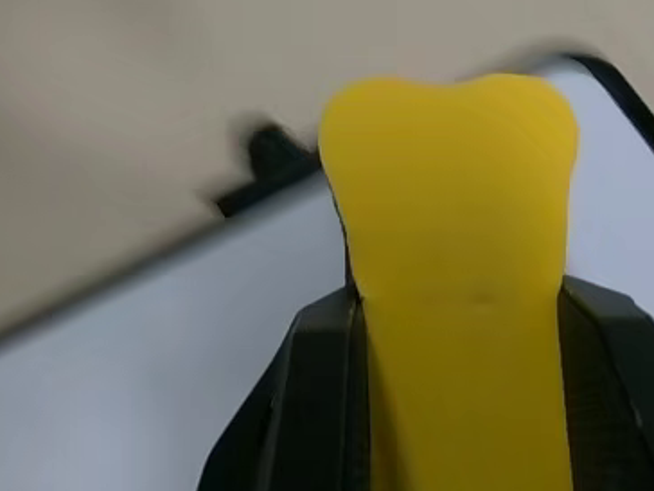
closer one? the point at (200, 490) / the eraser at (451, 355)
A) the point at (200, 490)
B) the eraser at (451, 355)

A

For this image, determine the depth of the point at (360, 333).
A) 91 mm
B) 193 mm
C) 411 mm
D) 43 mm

A

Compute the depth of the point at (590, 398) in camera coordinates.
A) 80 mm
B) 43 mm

A

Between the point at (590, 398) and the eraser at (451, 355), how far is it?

20 mm.

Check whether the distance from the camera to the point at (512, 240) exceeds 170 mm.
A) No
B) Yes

A

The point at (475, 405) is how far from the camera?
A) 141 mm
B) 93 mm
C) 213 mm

B

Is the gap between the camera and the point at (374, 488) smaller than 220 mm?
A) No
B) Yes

B

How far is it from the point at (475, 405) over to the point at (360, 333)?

18 mm.

